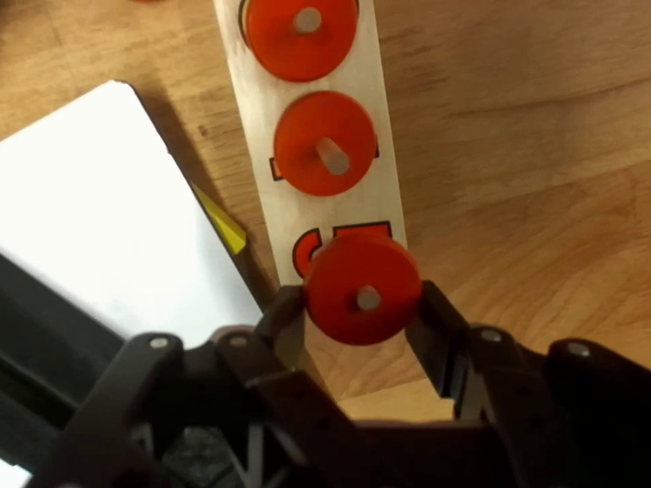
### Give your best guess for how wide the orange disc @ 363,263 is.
around 0.035 metres

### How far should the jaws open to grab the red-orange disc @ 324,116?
around 0.037 metres

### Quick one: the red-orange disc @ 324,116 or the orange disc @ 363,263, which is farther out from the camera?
the red-orange disc

